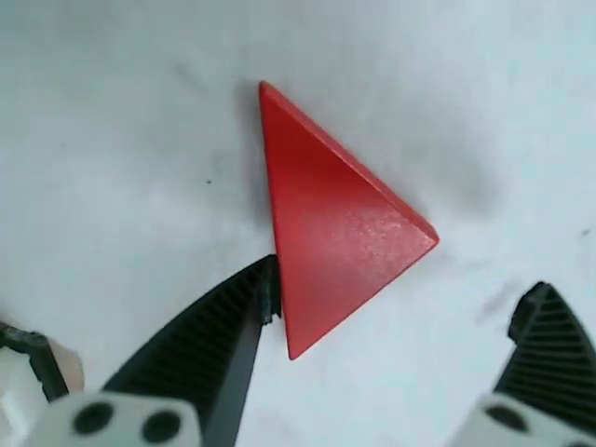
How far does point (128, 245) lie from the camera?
0.141m

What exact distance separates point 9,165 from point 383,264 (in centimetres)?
11.8

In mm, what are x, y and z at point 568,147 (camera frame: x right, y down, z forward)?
(77, -23, 125)

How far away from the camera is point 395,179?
0.427 feet

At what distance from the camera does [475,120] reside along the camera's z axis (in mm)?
122

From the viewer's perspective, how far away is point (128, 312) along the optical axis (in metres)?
0.153

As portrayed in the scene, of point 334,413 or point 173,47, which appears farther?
point 334,413

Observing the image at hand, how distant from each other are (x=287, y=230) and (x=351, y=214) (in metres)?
0.019

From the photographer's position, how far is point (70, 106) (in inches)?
4.80

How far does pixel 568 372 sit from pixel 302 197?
2.89 inches

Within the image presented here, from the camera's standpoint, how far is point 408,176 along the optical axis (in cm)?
13.0

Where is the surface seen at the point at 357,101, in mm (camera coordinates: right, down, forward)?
(14, -35, 121)

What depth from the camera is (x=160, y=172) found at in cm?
13.0

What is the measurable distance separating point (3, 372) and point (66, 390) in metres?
0.028

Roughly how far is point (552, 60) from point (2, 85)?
0.155 meters

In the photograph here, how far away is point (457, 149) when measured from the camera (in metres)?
0.126

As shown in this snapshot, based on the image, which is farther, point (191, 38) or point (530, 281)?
point (530, 281)

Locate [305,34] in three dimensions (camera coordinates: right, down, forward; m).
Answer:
(-0.001, -0.051, 0.114)

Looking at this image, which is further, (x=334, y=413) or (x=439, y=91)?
(x=334, y=413)

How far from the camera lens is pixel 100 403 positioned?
0.074 metres

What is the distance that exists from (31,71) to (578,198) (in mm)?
167
